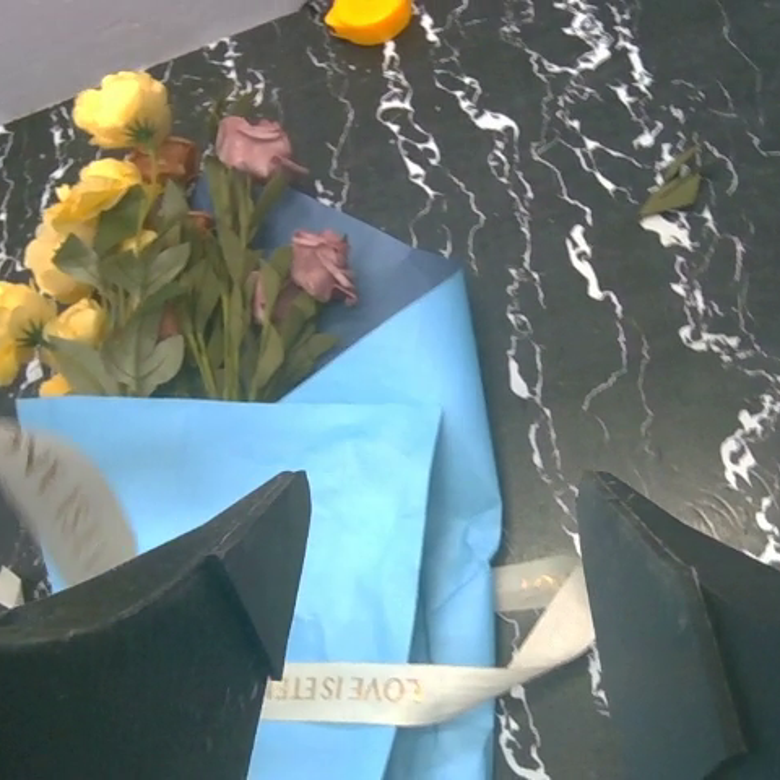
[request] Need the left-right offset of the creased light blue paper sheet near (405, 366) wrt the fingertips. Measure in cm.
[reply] left: 1.4 cm
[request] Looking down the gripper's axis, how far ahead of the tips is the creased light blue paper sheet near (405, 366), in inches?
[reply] 6.5 in
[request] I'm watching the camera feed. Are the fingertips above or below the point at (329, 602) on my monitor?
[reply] above
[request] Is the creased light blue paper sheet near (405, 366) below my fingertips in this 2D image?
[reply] no
